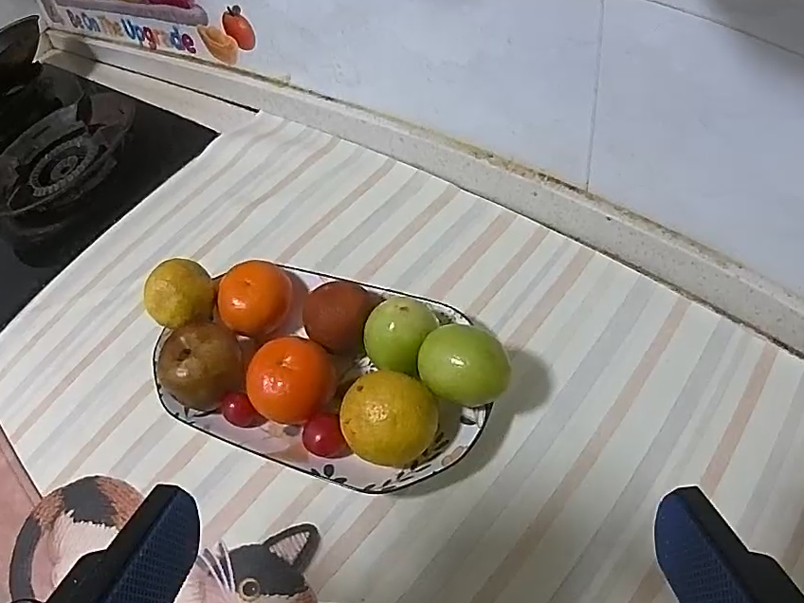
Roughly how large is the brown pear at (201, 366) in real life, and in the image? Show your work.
Physical size ≈ 6.5 cm
Edges: (188, 406), (217, 321)
Apparent size = √((217 − 188)² + (406 − 321)²) = 90 px
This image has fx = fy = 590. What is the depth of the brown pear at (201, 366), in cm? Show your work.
Distance from the camera = focal length × physical size / apparent size = 590 × 6.5 / 90 = 42.6 cm
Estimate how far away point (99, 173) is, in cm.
61.8
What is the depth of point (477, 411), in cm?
39.0
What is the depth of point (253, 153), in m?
0.625
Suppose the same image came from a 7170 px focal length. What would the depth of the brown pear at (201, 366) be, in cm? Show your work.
Distance from the camera = focal length × physical size / apparent size = 7170 × 6.5 / 90 = 517.8 cm
